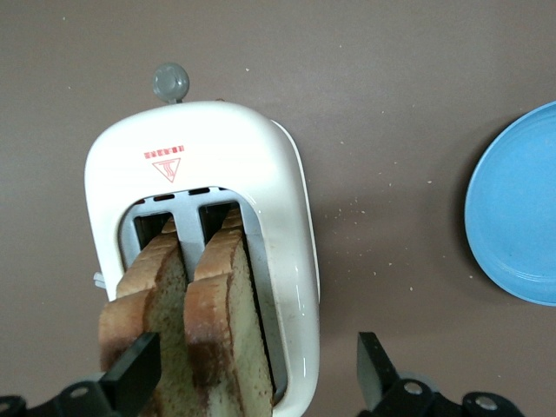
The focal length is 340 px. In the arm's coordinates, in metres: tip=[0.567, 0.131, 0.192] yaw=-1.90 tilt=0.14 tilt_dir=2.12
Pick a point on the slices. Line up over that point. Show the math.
Slices: pixel (218, 304)
Where the gripper would land: (270, 301)
Gap right in the picture ≈ -0.013 m
Gap up in the picture ≈ 0.027 m
Picture right, in the arm's axes = (cos(yaw), sin(yaw)) = (cos(-1.90), sin(-1.90)) = (-0.323, -0.946)
Picture up, in the arm's axes = (-sin(yaw), cos(yaw)) = (0.946, -0.323)
Move = gap right · picture right + gap up · picture up = -0.013 · (-0.323, -0.946) + 0.027 · (0.946, -0.323) = (0.030, 0.004) m
New position = tip + move = (0.567, 0.131) + (0.030, 0.004) = (0.597, 0.135) m
Length of the move = √(0.030² + 0.004²) = 0.030 m
Lined up to begin with (within 0.02 m)? 0.030 ≥ 0.02, so no
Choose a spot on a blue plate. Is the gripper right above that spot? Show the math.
Blue plate: pixel (521, 218)
Where the gripper would land: (270, 301)
Gap right in the picture ≈ 0.234 m
Gap up in the picture ≈ 0.017 m
Picture right, in the arm's axes = (cos(yaw), sin(yaw)) = (cos(-1.90), sin(-1.90)) = (-0.323, -0.946)
Picture up, in the arm's axes = (-sin(yaw), cos(yaw)) = (0.946, -0.323)
Move = gap right · picture right + gap up · picture up = 0.234 · (-0.323, -0.946) + 0.017 · (0.946, -0.323) = (-0.060, -0.227) m
New position = tip + move = (0.567, 0.131) + (-0.060, -0.227) = (0.507, -0.096) m
Length of the move = √((-0.060)² + (-0.227)²) = 0.235 m
Lined up (within 0.02 m)? 0.235 ≥ 0.02, so no
